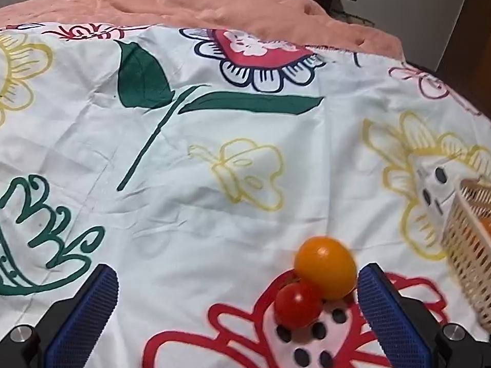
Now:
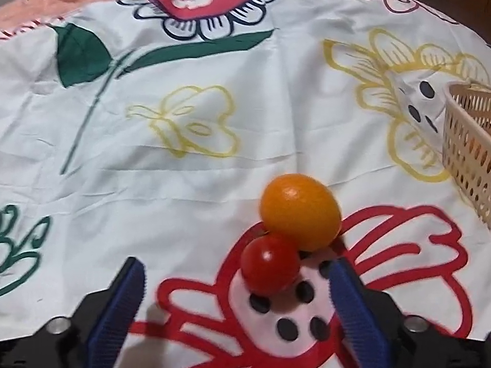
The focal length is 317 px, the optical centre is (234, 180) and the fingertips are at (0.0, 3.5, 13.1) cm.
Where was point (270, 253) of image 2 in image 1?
[301, 296]
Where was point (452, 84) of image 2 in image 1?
[463, 177]
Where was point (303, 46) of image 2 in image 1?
[346, 122]
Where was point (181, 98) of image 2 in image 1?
[240, 150]
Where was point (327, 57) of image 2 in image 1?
[364, 137]
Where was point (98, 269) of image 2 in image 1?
[156, 287]
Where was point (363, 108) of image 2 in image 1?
[386, 189]
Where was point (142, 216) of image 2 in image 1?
[199, 248]
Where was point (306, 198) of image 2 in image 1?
[333, 257]
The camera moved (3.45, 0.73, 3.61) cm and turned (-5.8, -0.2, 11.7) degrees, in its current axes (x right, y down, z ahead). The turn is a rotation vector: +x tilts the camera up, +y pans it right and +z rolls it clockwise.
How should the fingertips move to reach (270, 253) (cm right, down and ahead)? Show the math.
In image 1: (301, 296)
Lens distortion: too large to triangulate
Depth ~ 14.4 cm
Right of the camera = (x - centre x) * depth / focal length = (270 - 234) * 14.4 / 317 = 1.6 cm
Down from the camera = (y - centre y) * depth / focal length = (253 - 180) * 14.4 / 317 = 3.3 cm
From the fingertips = (right, down, depth) - fingertips = (1.6, 3.3, 14.4) - (0.0, 3.5, 13.1) = (1.6, -0.2, 1.3) cm
Would the fingertips close on that exact spot? maybe
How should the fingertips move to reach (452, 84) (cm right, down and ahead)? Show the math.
In image 1: (463, 177)
Lens distortion: too large to triangulate
Depth ~ 19.9 cm
Right of the camera ~ 17.3 cm
Down from the camera ~ -7.7 cm
From the fingertips = (right, down, depth) - fingertips = (17.3, -7.7, 19.9) - (0.0, 3.5, 13.1) = (17.3, -11.2, 6.8) cm
Would the fingertips close on that exact spot? no
